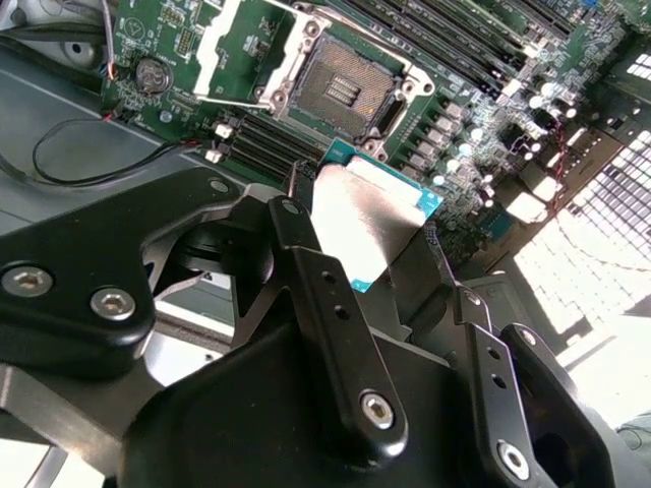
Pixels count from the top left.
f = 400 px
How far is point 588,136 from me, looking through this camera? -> 26.5 centimeters
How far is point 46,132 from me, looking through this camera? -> 23.2 centimeters
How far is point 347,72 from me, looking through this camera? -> 25.6 centimeters
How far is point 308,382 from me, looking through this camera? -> 7.0 centimeters
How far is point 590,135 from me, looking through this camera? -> 26.5 centimeters
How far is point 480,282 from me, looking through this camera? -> 28.7 centimeters
